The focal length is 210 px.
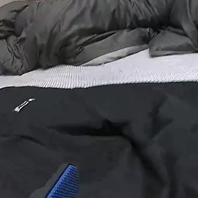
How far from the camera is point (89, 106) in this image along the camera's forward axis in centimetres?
41.6

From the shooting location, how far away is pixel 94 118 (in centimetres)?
33.9

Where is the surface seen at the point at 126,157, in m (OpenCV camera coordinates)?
(0.031, 0.070, 0.254)

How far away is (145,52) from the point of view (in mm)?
867

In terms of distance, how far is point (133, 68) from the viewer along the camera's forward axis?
0.721 meters

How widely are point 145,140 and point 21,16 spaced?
3.215 feet

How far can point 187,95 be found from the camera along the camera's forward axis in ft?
1.284

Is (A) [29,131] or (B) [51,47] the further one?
(B) [51,47]

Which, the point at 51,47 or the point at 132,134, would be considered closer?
the point at 132,134

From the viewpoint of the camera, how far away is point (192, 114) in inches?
12.13

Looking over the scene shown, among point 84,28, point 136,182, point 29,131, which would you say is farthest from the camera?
point 84,28

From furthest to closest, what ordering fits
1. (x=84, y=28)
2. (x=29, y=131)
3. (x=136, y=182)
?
(x=84, y=28), (x=29, y=131), (x=136, y=182)

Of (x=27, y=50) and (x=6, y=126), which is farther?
(x=27, y=50)

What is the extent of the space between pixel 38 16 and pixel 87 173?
83.6 centimetres

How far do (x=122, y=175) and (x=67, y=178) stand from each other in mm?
139

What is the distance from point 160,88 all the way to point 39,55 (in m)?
0.642

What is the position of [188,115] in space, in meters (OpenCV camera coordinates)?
(0.134, 0.025, 0.306)

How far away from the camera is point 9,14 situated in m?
1.012

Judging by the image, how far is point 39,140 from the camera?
1.133 feet

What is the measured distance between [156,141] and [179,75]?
1.345 feet

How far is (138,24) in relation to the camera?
0.910 m

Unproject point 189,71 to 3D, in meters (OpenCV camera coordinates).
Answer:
(0.274, -0.086, 0.617)

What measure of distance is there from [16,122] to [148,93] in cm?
28.2
